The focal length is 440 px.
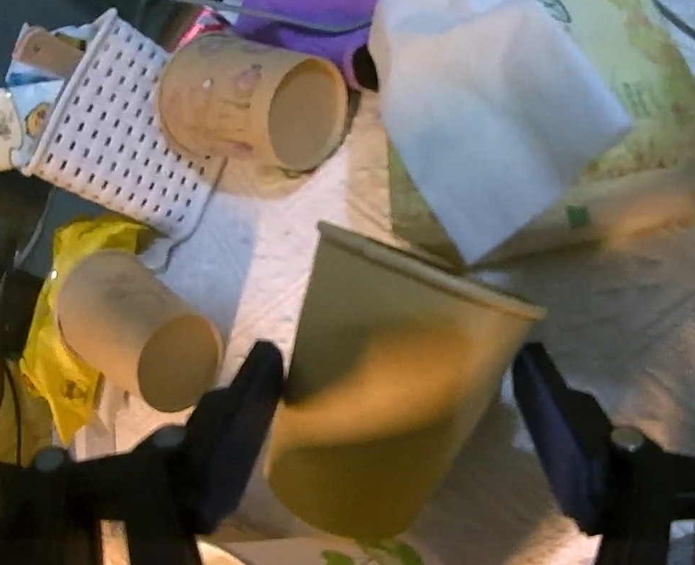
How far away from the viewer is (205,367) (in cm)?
20.6

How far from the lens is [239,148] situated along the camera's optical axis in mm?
194

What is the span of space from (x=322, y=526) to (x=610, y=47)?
0.156 metres

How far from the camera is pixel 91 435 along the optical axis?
0.246 meters

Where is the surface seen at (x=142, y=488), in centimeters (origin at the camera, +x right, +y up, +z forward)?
(-3.5, -3.5, 6.3)

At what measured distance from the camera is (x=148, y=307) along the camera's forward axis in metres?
0.193

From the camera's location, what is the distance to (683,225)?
0.111m

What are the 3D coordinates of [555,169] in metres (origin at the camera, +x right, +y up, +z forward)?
(0.047, 0.025, 0.089)

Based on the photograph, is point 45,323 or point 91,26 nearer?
point 91,26

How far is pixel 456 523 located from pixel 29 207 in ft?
1.233

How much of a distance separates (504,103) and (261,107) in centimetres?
11.1

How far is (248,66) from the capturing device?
177mm

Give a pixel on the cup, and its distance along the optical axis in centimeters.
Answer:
(391, 387), 9.5 centimeters

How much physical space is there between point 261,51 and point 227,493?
0.182m

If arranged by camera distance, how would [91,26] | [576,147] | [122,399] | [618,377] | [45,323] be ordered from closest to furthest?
[576,147] → [618,377] → [91,26] → [45,323] → [122,399]

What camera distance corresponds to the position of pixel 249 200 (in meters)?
0.237

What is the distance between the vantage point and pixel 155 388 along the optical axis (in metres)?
0.184

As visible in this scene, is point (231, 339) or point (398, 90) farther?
point (231, 339)
